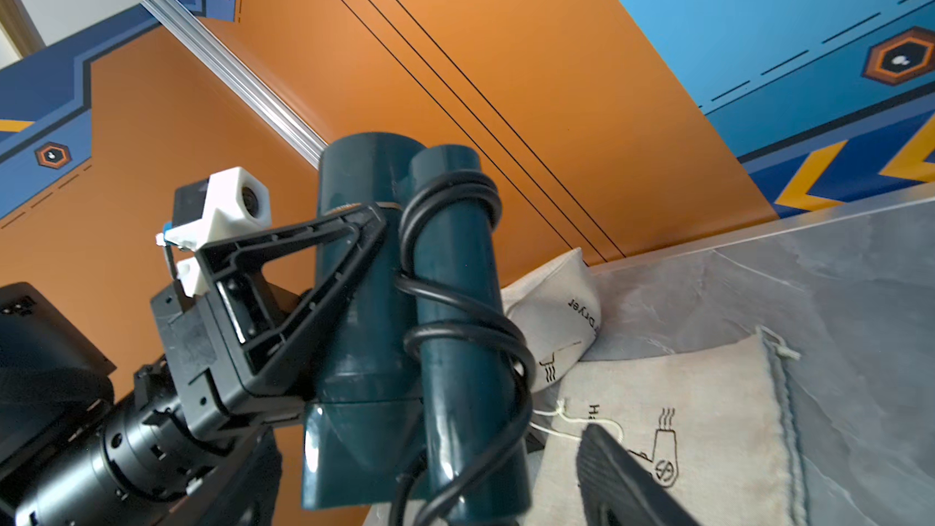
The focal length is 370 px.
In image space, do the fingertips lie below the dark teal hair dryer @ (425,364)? yes
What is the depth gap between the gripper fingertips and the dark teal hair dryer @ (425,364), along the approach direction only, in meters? 0.030
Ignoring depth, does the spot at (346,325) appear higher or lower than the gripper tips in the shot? higher
